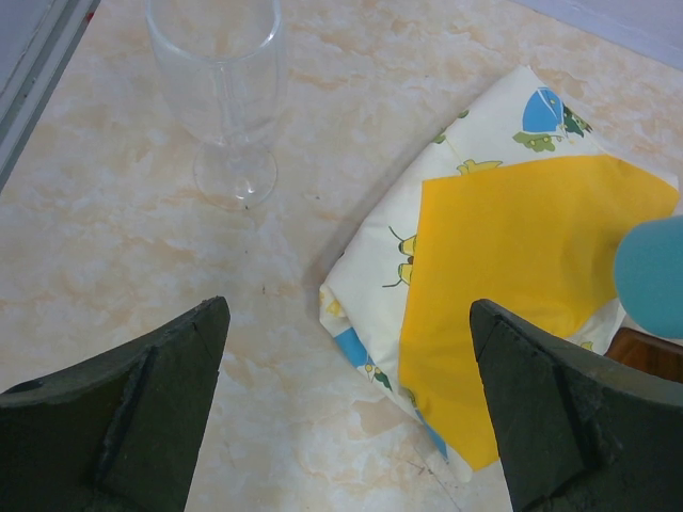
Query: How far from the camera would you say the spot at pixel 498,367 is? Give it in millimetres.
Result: 122
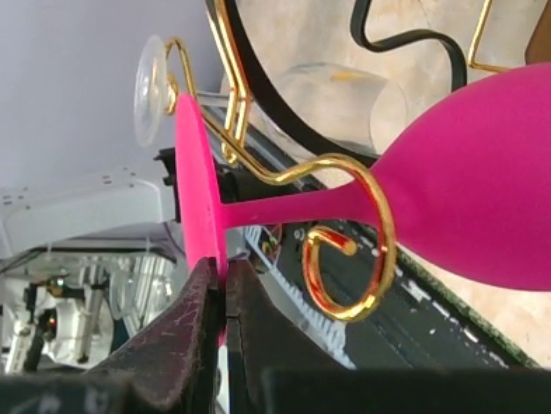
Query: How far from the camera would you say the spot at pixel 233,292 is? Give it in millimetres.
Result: 109
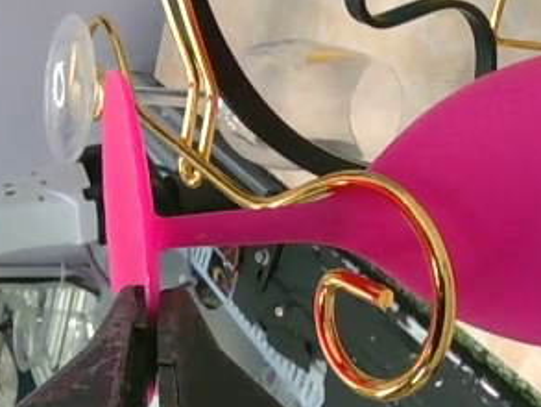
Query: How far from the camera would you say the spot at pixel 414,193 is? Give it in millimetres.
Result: 180
